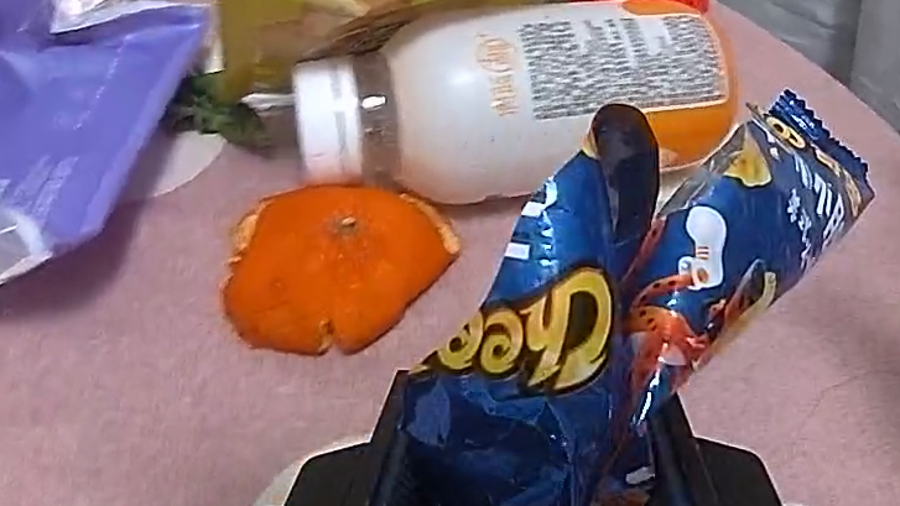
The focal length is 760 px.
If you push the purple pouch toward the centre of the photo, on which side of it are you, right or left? left
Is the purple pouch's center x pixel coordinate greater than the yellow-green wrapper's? no
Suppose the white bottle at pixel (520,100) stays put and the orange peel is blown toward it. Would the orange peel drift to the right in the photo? yes
